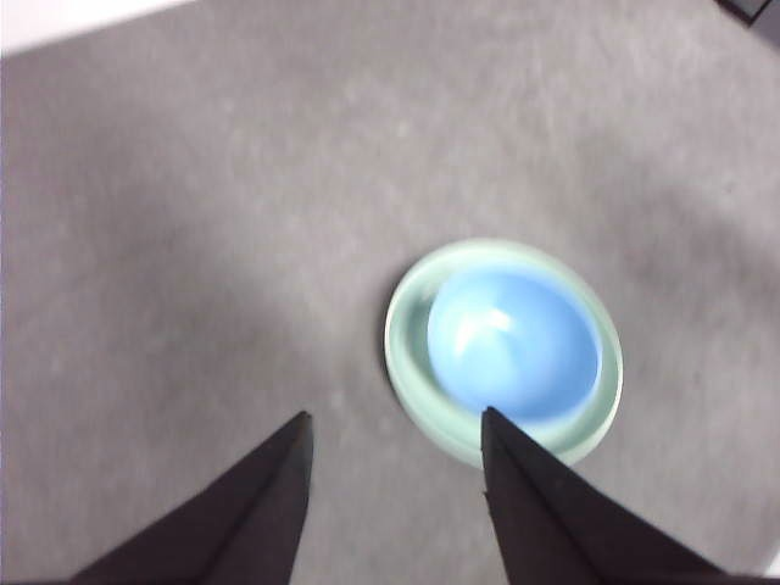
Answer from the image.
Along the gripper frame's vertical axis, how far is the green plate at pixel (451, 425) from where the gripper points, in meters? For the arm to point straight at the green plate at pixel (451, 425), its up/down shift in gripper coordinates is 0.181m down.
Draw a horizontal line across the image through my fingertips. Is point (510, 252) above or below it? Point (510, 252) appears above the fingertips in the image.
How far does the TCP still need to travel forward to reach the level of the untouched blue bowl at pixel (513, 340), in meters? Around 0.332m to go.
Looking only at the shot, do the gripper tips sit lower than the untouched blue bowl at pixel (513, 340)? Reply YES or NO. YES.
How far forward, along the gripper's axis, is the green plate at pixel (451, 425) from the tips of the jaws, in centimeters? Roughly 26.8cm ahead of the tips.
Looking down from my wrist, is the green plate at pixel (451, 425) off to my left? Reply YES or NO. NO
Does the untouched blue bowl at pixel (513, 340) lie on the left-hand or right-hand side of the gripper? For the untouched blue bowl at pixel (513, 340), it's right.
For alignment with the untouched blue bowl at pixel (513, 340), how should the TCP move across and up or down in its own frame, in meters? The sideways and vertical offset from the gripper's axis to the untouched blue bowl at pixel (513, 340) is 0.099m to the right and 0.136m down.
